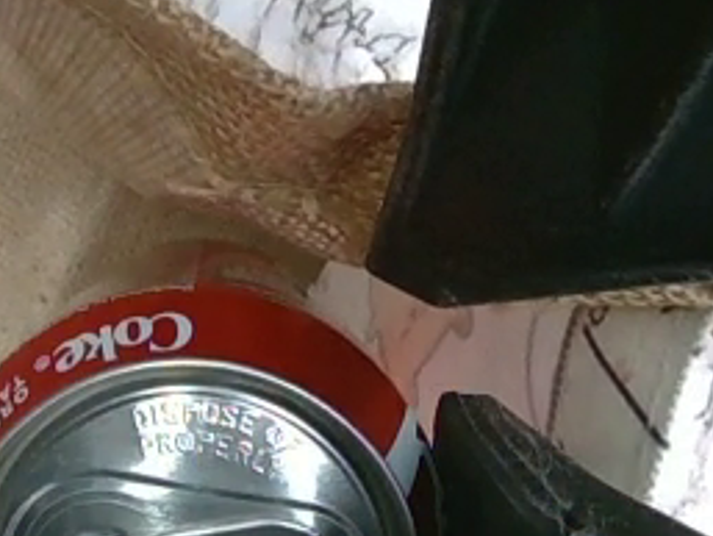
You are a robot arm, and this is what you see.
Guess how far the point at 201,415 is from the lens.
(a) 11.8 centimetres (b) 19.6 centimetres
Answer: a
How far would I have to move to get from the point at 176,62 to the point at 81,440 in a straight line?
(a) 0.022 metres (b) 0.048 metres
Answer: b
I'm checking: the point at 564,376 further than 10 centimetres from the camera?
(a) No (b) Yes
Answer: b
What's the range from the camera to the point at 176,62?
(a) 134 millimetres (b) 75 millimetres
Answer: a
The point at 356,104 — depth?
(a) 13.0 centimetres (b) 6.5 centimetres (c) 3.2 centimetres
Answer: a
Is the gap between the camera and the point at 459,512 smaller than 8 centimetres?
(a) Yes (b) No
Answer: b
